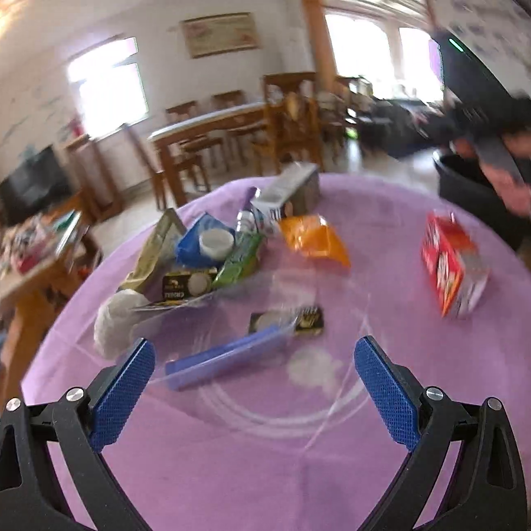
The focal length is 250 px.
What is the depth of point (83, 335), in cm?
22.8
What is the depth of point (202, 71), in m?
2.440
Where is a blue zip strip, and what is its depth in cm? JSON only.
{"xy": [226, 359], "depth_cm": 17.3}
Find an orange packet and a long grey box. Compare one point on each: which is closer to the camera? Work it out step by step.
Orange packet: pixel (315, 241), depth ~ 23.3 cm
Long grey box: pixel (291, 188), depth ~ 28.2 cm
Compare the depths: 23.3 < 28.2
Closer: orange packet
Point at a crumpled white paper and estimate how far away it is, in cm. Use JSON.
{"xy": [115, 323], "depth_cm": 18.7}
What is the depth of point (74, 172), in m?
2.278
